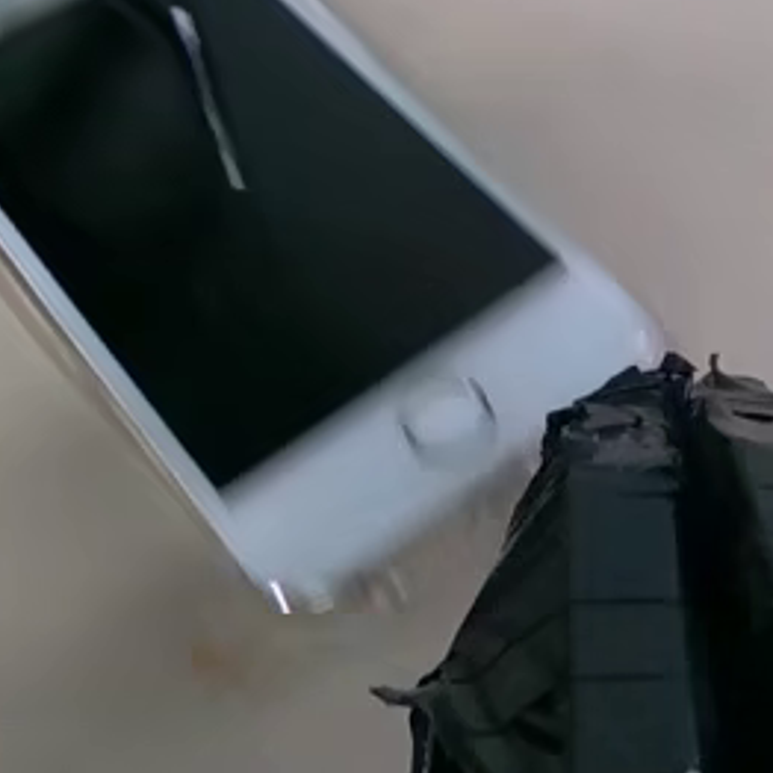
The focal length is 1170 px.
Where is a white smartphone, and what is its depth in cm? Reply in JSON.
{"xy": [370, 358], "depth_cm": 13.3}
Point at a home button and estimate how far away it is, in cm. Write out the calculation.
Location: (446, 417)
Edges: (402, 418), (494, 418)
Span in the image = 494 - 402 = 92 px
Physical span ~ 1.0 cm
Distance from the camera = focal length * physical span / span in the image = 1170 * 1.0 / 92 = 12.7 cm
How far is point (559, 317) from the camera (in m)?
0.14
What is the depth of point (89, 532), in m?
0.13
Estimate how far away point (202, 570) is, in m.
0.12
